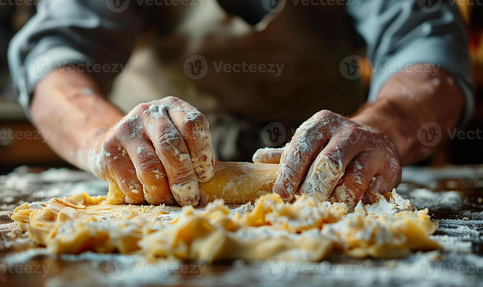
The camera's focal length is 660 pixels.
**Check which of the dough roll located at (x=224, y=183) and the dough located at (x=229, y=228) is farther from the camera.**
The dough roll.

**Pick the farther one: point (x=217, y=236) or point (x=183, y=54).**
Point (x=183, y=54).

**Okay, point (x=117, y=39) versus point (x=73, y=237): which one's closer to the camera?**
Point (x=73, y=237).

**I need the actual distance from the dough located at (x=229, y=228) to the dough roll located at (x=224, y=183), not the on-screen one.**
13.1 cm.

